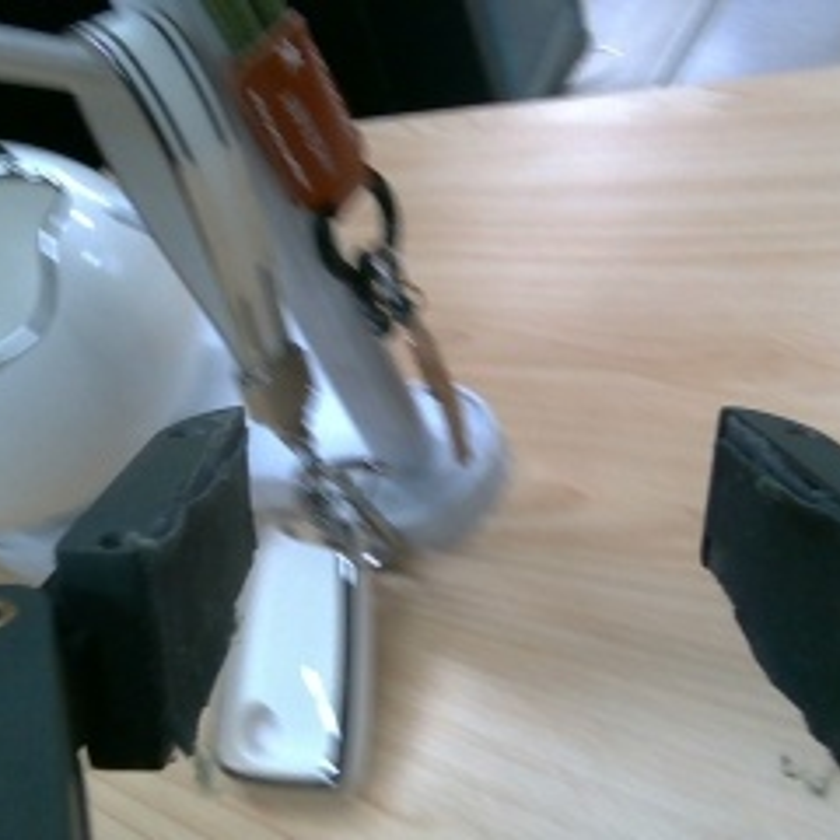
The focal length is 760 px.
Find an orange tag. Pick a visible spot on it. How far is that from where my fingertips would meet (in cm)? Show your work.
Where the fingertips would meet: pixel (478, 463), depth: about 11.2 cm
Orange tag: pixel (292, 106), depth: about 14.9 cm
Ahead = object depth - fingertip depth = 14.9 - 11.2 = 3.7 cm
Right of the fingertips: about -3.4 cm
Down from the fingertips: about -6.8 cm
Total distance = sqrt(ahead^2 + right^2 + down^2) = sqrt(3.7^2 + (-3.4)^2 + (-6.8)^2) = 8.5 cm
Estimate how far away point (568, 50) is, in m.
1.836
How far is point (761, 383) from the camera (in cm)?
22.4
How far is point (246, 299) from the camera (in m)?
0.153
